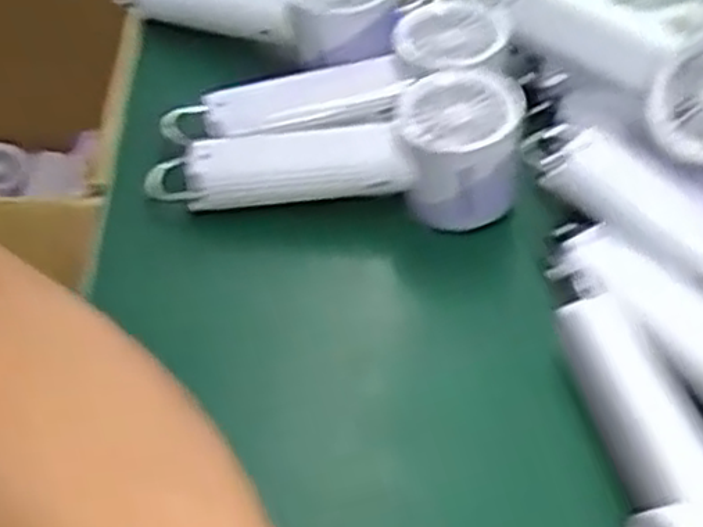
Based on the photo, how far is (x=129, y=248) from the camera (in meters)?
0.53

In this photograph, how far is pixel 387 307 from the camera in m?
0.54

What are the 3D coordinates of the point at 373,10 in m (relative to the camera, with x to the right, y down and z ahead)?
(0.013, -0.144, 0.554)

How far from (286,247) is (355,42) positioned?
127mm

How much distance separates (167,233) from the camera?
528 mm

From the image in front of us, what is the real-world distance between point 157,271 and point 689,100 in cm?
29.3

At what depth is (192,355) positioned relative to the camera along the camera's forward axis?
55.0 centimetres

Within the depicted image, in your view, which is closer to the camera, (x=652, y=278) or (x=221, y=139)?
(x=652, y=278)

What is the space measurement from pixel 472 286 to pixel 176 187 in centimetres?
16.9

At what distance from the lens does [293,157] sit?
1.724 ft

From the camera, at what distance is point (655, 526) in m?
0.36

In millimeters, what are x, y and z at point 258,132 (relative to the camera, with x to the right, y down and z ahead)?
(-51, -72, 538)

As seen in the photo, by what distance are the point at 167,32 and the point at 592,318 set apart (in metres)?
0.33

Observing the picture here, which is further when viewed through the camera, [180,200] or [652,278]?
[180,200]

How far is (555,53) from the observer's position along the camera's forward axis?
56.5 centimetres

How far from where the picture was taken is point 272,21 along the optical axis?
0.59m

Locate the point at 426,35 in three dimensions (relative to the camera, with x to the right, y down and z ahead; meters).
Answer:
(0.042, -0.129, 0.549)

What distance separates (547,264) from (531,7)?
15.4cm

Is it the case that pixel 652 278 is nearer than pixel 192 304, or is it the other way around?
pixel 652 278

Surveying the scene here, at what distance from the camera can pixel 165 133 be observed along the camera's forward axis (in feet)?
1.76

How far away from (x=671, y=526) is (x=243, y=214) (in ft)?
0.91
